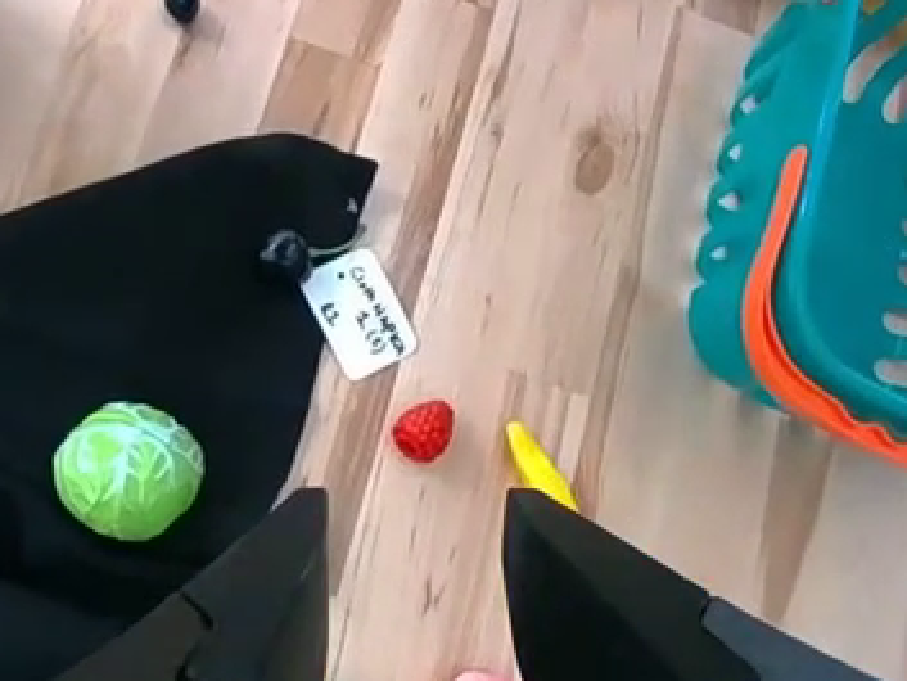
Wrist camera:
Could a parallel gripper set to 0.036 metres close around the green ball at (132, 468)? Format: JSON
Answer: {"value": false}
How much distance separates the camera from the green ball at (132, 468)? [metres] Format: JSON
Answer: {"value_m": 0.286}
